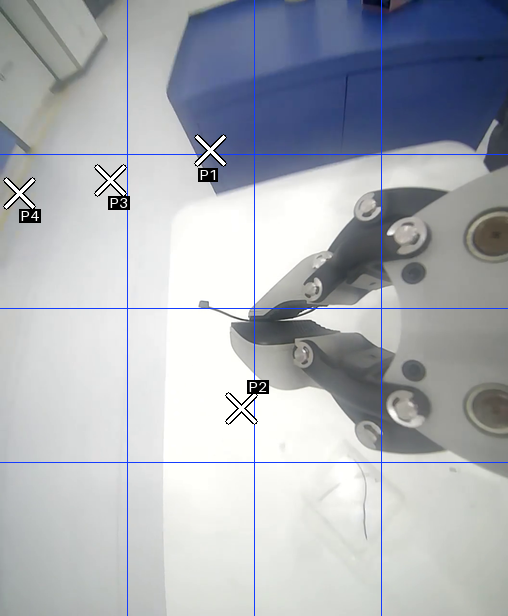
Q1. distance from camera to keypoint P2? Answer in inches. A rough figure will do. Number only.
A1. 13

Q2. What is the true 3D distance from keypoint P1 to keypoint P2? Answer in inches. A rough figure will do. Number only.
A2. 20

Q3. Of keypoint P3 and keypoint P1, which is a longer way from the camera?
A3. keypoint P3

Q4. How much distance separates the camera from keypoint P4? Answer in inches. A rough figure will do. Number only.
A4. 84

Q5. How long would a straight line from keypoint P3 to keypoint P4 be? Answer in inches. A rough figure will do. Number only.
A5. 51

